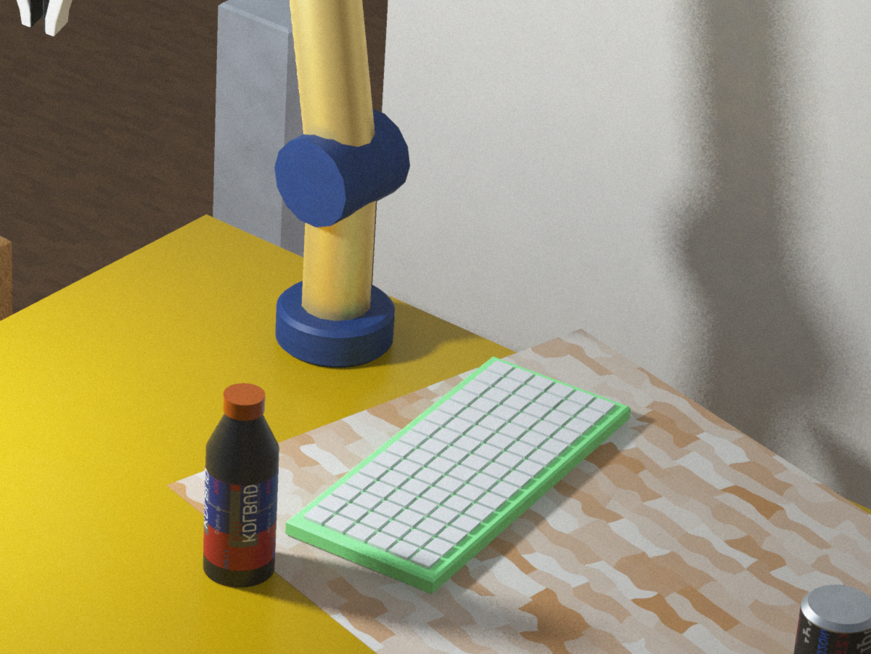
Question: From this photo, how wide is the bottle (m)? Reply in plain English.
Answer: The real-world width of the bottle is close to 0.05 meters.

Question: How far does the keyboard lie from the point of view of this shot (m)? Reply in plain English.
Answer: The depth at the keyboard is 2.39 meters.

Question: Report the longest visible dimension of the bottle. Answer in m. Reply in plain English.
Answer: The real-world length of the bottle comes to approximately 0.16 meters.

